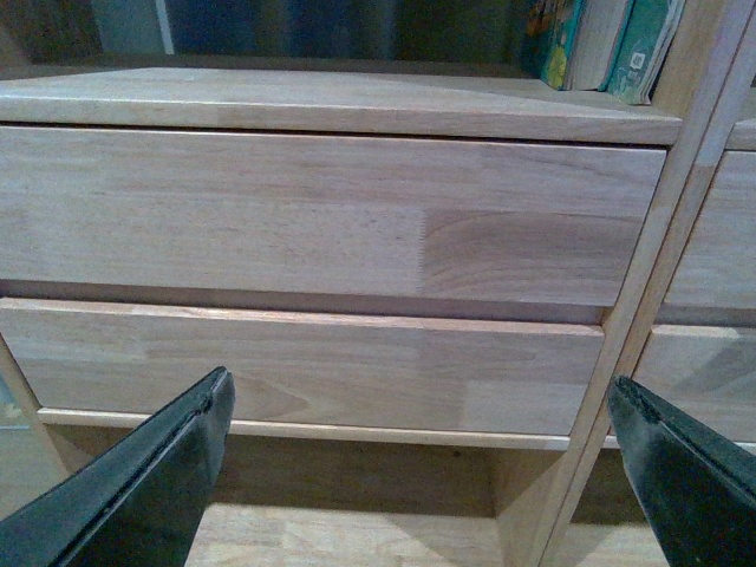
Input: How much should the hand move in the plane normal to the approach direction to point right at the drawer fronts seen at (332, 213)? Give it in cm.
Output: left by 4.3 cm and down by 6.0 cm
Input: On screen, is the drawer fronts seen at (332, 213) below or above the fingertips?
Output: above
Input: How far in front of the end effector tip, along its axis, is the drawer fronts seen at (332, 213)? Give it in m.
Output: approx. 0.265 m
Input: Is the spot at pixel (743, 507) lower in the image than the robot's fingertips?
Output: yes
